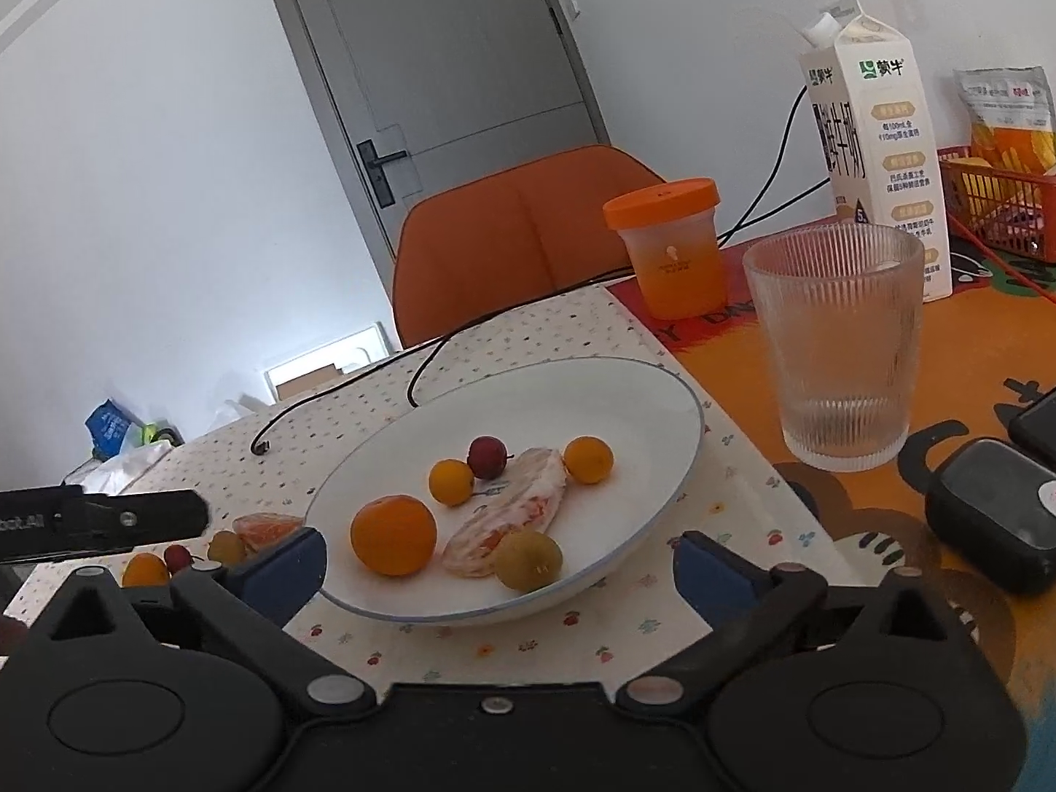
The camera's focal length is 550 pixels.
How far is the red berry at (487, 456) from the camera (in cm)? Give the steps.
Actual span ≈ 2.5 cm
Endpoints: (481, 480), (493, 437)
Apparent span = sqrt((493 - 481)^2 + (480 - 437)^2) = 45 px
Depth = focal length * actual span / apparent span = 550 * 2.5 / 45 = 30.6 cm
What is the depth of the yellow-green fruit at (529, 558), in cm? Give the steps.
Actual span ≈ 2.7 cm
Endpoints: (512, 590), (544, 533)
Apparent span = sqrt((544 - 512)^2 + (590 - 533)^2) = 65 px
Depth = focal length * actual span / apparent span = 550 * 2.7 / 65 = 22.8 cm
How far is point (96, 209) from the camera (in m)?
1.54
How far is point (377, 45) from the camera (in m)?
1.47
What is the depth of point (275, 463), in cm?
46.7
